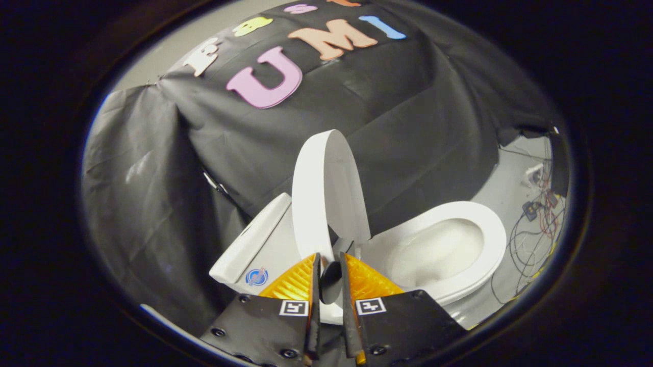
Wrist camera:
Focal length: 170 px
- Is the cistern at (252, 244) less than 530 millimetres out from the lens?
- Yes
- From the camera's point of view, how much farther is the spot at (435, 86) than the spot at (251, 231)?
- About 235 millimetres
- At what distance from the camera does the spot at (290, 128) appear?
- About 595 millimetres
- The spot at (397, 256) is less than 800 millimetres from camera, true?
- Yes
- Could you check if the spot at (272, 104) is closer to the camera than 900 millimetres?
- Yes
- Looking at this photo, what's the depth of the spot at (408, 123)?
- About 605 millimetres
